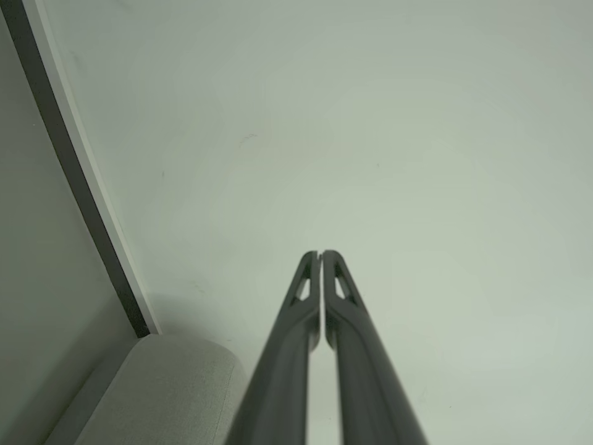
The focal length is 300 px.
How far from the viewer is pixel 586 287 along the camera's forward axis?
65.5cm

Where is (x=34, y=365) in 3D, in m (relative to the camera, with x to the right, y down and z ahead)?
(-0.471, 0.257, 0.533)

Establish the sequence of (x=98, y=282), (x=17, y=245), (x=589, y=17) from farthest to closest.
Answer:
(x=98, y=282)
(x=17, y=245)
(x=589, y=17)

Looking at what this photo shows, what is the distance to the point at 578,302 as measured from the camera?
2.224 ft

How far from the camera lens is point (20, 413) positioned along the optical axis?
0.50 metres

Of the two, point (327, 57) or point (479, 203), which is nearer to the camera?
point (327, 57)

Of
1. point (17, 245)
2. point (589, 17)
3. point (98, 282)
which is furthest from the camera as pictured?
point (98, 282)

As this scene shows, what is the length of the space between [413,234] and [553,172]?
284 mm

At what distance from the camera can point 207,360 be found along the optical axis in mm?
636

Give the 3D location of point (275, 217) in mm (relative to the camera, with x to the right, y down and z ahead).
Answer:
(-42, -11, 631)

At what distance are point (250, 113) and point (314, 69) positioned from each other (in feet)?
0.43

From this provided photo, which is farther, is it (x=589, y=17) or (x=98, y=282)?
(x=98, y=282)

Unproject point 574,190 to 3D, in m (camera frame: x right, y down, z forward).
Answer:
(0.551, -0.064, 0.552)

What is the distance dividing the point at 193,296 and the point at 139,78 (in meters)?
0.49

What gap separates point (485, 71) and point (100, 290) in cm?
89.6

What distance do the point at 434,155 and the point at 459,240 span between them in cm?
20.5

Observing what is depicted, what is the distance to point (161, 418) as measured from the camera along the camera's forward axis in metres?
0.52

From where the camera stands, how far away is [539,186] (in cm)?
55.6

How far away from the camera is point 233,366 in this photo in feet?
2.16

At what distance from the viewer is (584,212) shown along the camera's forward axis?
0.57m

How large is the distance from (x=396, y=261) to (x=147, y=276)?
0.59 metres

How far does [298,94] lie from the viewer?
0.51m
